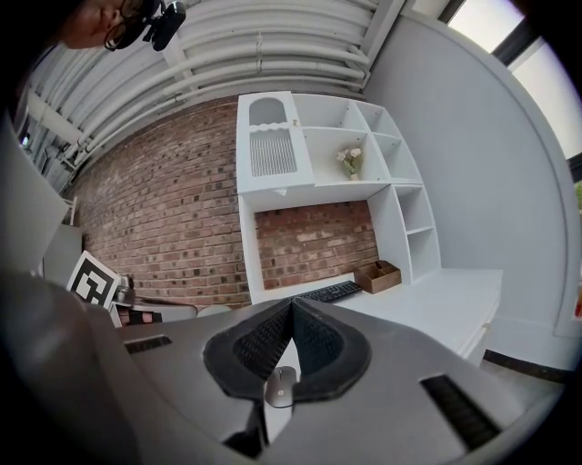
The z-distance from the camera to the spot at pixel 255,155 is 51.4 centimeters.
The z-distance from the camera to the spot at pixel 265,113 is 55.6 centimeters.
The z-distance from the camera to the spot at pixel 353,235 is 84.3 centimeters.
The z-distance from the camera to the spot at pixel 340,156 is 72.3 centimeters.
